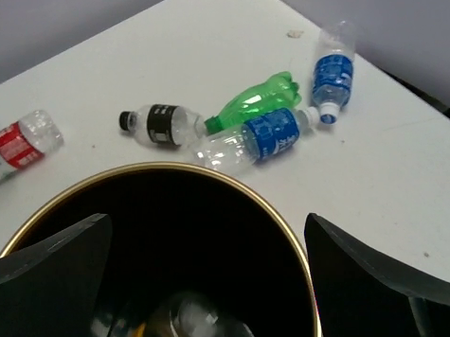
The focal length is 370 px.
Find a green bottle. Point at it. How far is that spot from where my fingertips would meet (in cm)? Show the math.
Where the fingertips would meet: at (207, 223), depth ≈ 14.9 cm
Green bottle: at (278, 93), depth ≈ 58.7 cm
Forward = object depth − fingertip depth = 58.7 − 14.9 = 43.8 cm
Right of the fingertips ≈ 9.3 cm
Down from the fingertips ≈ -15.7 cm
Distance = √(forward² + right² + down²) = √(43.8² + 9.3² + (-15.7)²) = 47.4 cm
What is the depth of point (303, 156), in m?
0.587
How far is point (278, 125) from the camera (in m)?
0.546
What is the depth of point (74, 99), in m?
0.674
